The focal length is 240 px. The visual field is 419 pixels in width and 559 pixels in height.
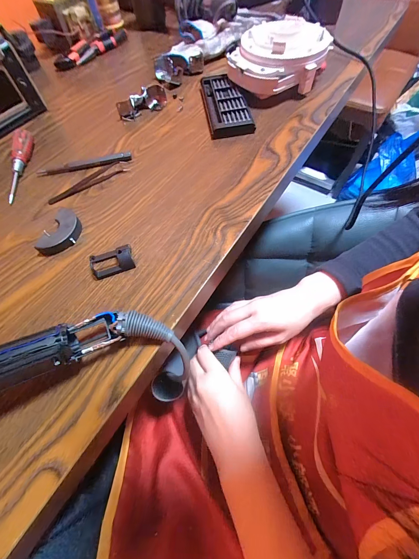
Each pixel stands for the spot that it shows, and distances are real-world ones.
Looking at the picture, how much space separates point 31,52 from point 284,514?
874mm

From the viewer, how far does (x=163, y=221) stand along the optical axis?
0.30 m

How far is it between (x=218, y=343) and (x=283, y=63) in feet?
1.38

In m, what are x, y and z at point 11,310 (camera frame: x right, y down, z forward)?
(-0.207, 0.033, 0.252)

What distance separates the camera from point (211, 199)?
0.31 metres

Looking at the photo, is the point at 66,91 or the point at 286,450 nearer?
the point at 286,450

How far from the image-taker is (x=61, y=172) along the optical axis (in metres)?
0.35

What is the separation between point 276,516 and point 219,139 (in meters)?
0.45

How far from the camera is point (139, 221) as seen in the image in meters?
0.30

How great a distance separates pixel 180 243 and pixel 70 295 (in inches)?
5.15

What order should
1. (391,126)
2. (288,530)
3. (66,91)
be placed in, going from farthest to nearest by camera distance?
1. (391,126)
2. (66,91)
3. (288,530)

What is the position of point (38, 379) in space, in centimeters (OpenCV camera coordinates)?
(-15.3, 9.0, 21.5)

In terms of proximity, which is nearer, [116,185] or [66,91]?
[116,185]

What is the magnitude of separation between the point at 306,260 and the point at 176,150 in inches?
12.26

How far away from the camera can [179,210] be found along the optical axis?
0.31m

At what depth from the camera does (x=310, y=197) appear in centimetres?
126.5

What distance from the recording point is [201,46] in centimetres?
46.4

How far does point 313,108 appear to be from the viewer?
387 millimetres

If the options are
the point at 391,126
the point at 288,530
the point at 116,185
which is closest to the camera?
the point at 288,530

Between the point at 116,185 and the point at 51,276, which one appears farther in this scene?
the point at 116,185

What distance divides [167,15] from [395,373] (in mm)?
807

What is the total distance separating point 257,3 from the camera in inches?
23.23

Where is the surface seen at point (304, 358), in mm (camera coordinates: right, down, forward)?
(119, 99, 304)
